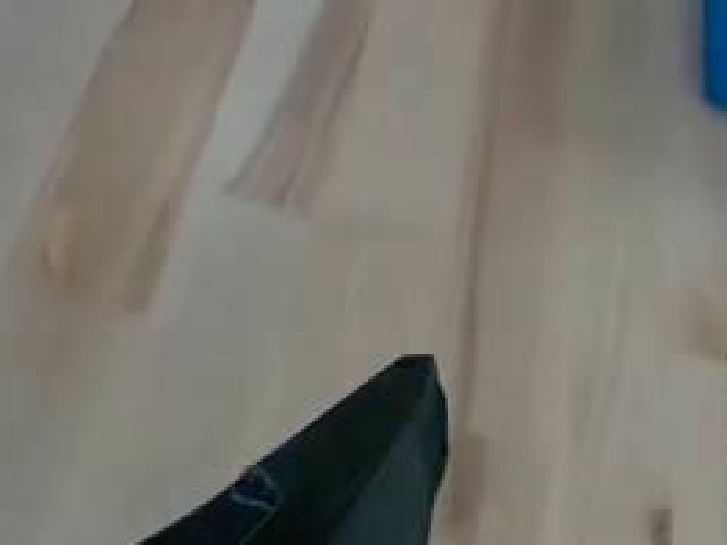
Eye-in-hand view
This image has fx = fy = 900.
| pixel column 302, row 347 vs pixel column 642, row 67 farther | pixel column 642, row 67 |
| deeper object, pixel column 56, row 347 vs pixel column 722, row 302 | pixel column 722, row 302 |
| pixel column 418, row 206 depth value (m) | 0.32 |
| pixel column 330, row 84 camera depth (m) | 0.34 |
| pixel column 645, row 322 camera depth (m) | 0.32 |
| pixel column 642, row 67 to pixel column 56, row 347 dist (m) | 0.26 |
